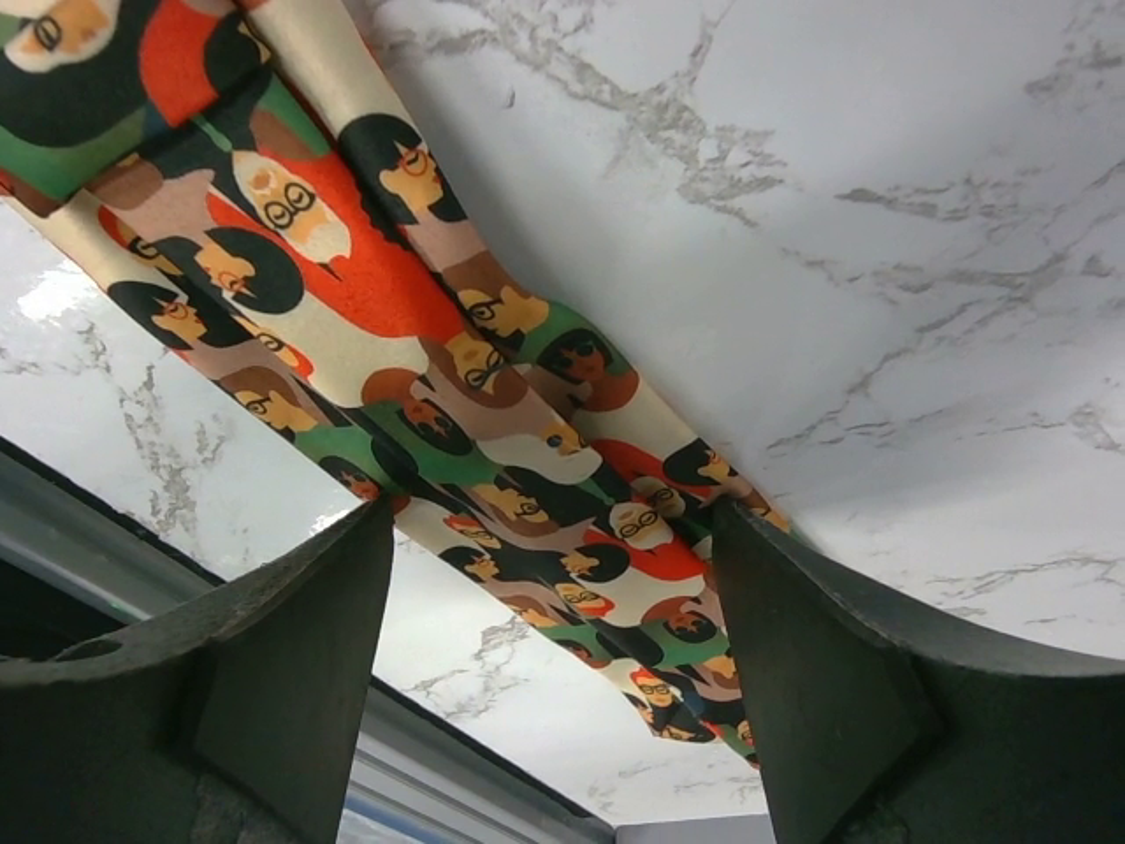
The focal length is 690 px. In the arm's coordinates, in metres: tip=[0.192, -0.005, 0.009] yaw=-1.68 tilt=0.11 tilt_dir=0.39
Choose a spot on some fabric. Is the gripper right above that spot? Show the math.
Fabric: at (239, 180)
Where the gripper would land: (550, 519)
Gap right in the picture ≈ -0.039 m
Gap up in the picture ≈ 0.080 m
Picture right, in the arm's axes = (cos(yaw), sin(yaw)) = (cos(-1.68), sin(-1.68)) = (-0.109, -0.994)
Picture up, in the arm's axes = (-sin(yaw), cos(yaw)) = (0.994, -0.109)
Move = gap right × picture right + gap up × picture up = -0.039 × (-0.109, -0.994) + 0.080 × (0.994, -0.109) = (0.084, 0.030) m
Target = tip + move = (0.192, -0.005) + (0.084, 0.030) = (0.276, 0.025) m
Distance to move = √(0.084² + 0.030²) = 0.089 m
Lined up (within 0.02 m)? 0.089 ≥ 0.02, so no
